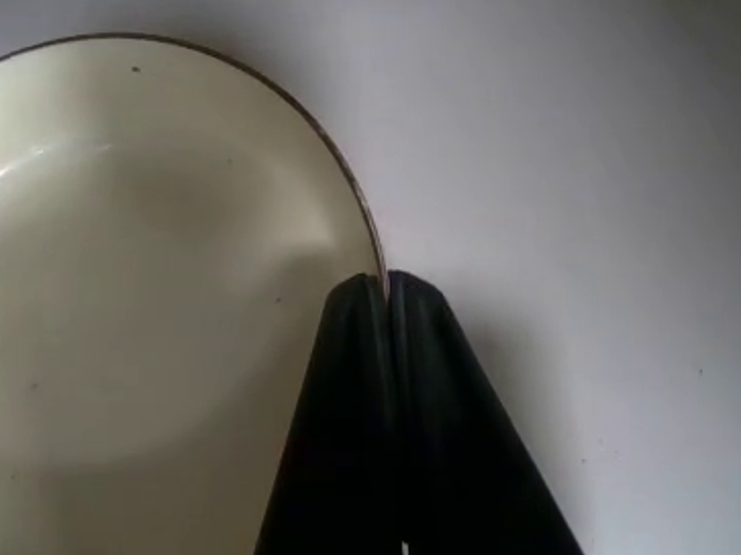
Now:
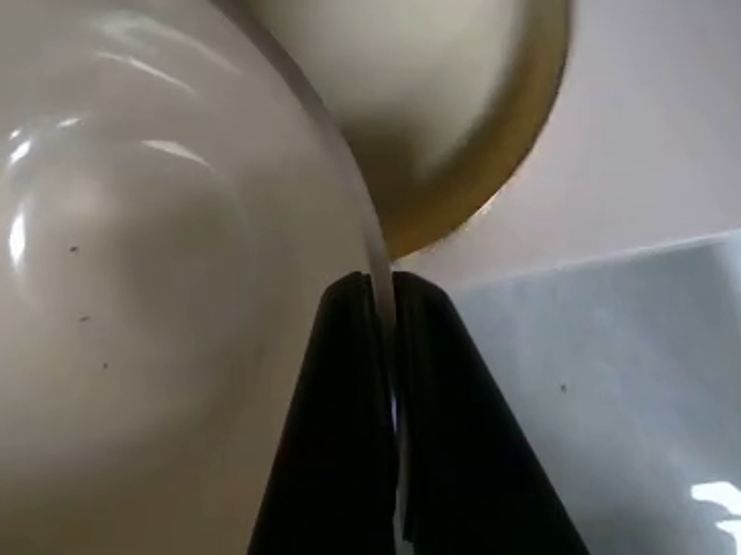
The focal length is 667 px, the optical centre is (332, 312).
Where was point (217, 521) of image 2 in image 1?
out of view
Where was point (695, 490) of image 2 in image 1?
out of view
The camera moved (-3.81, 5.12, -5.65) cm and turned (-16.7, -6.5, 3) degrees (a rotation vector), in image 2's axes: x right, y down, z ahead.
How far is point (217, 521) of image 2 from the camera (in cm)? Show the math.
Same point in image 1: out of view, so can't triangulate
Depth by eye ≈ 16.5 cm
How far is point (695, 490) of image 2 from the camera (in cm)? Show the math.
Same point in image 1: out of view, so can't triangulate
Depth by eye ≈ 58.7 cm
